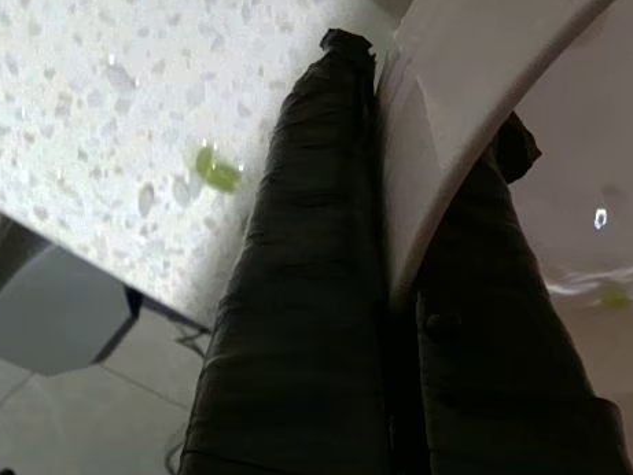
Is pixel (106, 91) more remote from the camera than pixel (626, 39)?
Yes.
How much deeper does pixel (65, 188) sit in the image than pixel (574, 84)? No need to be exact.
8 cm.
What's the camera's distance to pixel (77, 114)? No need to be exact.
20 cm.
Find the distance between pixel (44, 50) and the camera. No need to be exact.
19 cm.
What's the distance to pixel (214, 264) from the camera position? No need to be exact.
25 cm.
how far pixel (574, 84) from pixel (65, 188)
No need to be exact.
13 cm.
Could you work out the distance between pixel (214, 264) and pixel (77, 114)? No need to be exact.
6 cm.
